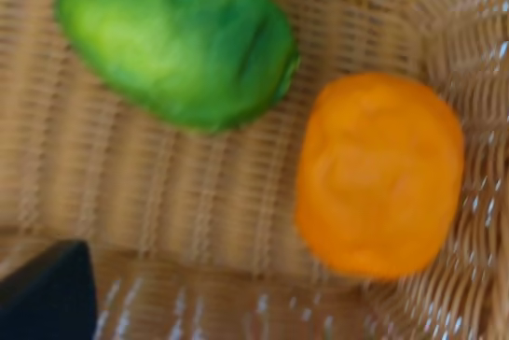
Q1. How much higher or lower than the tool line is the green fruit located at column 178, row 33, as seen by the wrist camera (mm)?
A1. 29 millimeters up

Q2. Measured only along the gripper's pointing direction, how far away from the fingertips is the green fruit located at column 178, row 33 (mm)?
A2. about 87 millimeters

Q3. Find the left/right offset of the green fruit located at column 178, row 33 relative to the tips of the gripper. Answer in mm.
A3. 44 millimeters to the left

